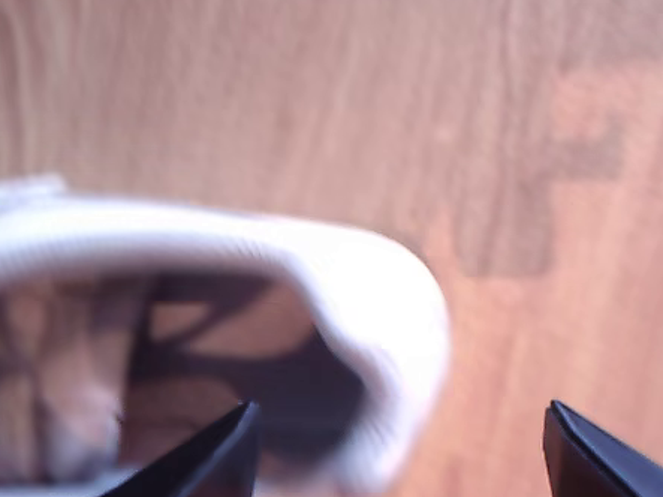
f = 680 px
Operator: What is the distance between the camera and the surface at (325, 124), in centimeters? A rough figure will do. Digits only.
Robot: 24
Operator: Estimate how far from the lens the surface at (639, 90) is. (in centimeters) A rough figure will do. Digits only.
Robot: 23
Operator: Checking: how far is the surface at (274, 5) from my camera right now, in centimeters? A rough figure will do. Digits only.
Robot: 25
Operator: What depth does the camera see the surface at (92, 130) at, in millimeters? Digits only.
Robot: 254
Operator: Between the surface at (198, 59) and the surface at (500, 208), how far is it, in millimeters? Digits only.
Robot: 119
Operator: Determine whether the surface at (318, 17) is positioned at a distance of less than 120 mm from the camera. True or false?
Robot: false
